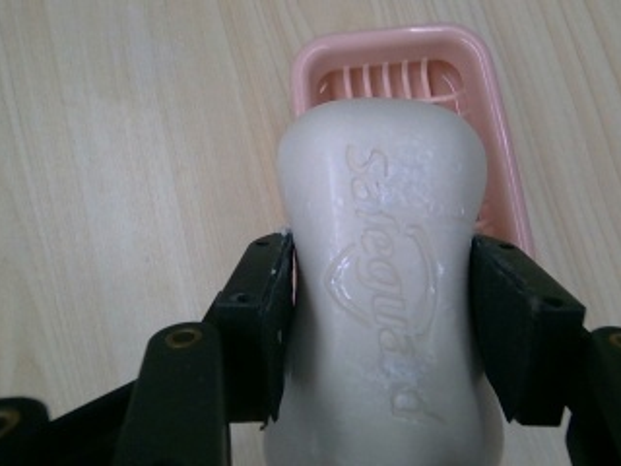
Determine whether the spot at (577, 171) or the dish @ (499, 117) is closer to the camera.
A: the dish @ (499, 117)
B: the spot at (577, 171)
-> A
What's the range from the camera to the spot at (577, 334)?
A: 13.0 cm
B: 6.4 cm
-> B
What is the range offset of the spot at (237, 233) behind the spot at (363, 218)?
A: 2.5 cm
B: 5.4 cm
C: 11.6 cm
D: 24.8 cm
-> C
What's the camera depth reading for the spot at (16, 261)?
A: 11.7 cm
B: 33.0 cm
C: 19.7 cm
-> C
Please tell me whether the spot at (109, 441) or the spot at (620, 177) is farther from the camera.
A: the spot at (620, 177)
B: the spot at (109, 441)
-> A
